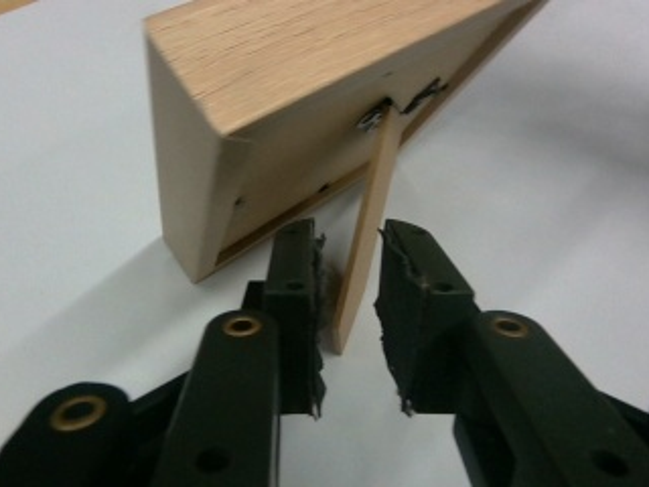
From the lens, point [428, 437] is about 15.0 cm away.
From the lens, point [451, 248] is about 19.8 cm away.
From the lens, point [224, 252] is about 18.4 cm away.
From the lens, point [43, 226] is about 19.3 cm away.
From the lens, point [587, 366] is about 16.9 cm away.
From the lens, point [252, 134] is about 8.5 cm away.
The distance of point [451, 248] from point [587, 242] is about 6.4 cm.
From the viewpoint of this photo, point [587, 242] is 20.4 cm away.
